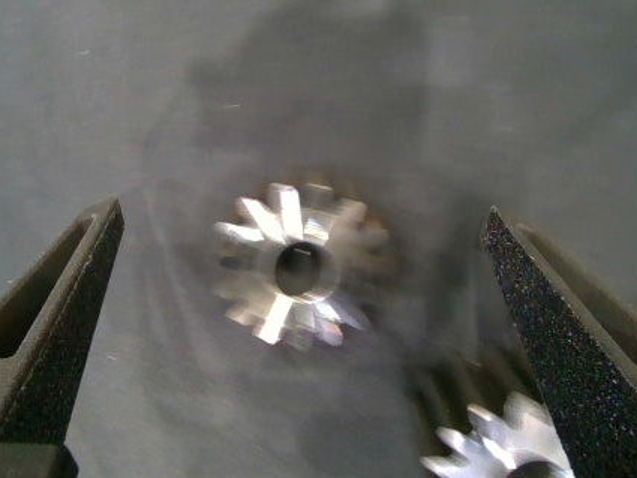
The spot at (441, 270) or the spot at (29, 324), which one's closer?
spot at (29, 324)
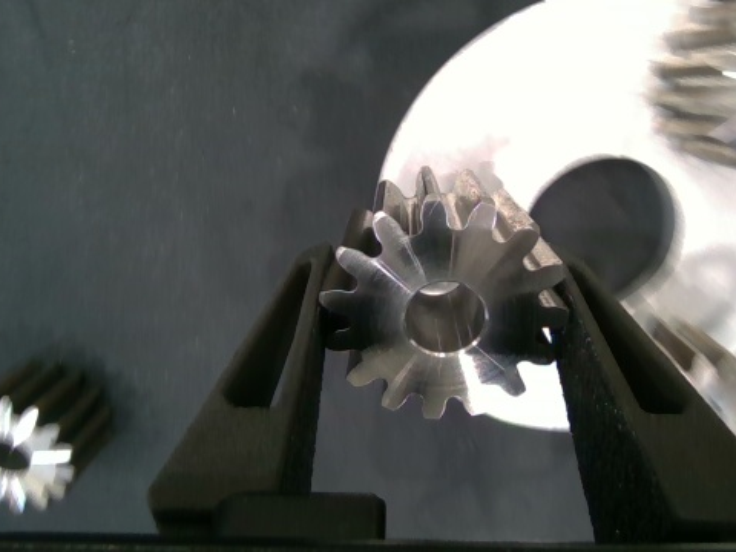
The smaller gear at (8, 450) or the larger gear at (433, 313), which one's closer?
larger gear
